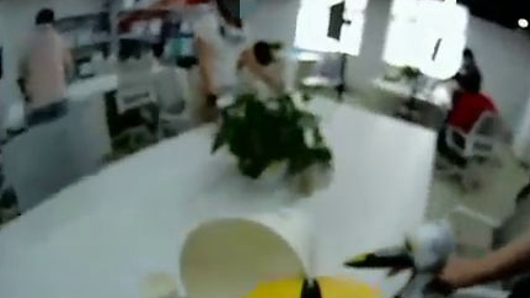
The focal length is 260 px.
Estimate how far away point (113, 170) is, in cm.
89.8
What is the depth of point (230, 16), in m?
1.36
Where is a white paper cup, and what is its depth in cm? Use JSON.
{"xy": [231, 255], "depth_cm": 11.5}
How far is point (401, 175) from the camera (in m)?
1.15
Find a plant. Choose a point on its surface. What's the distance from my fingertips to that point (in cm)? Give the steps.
Where the fingertips would meet: at (300, 265), depth ≈ 12.4 cm
Plant: at (265, 132), depth ≈ 81.2 cm
Forward = object depth - fingertip depth = 81.2 - 12.4 = 68.8 cm
Right of the fingertips ≈ -12.3 cm
Down from the fingertips ≈ -15.0 cm
Total distance = √(forward² + right² + down²) = √(68.8² + (-12.3)² + (-15.0)²) = 71.5 cm
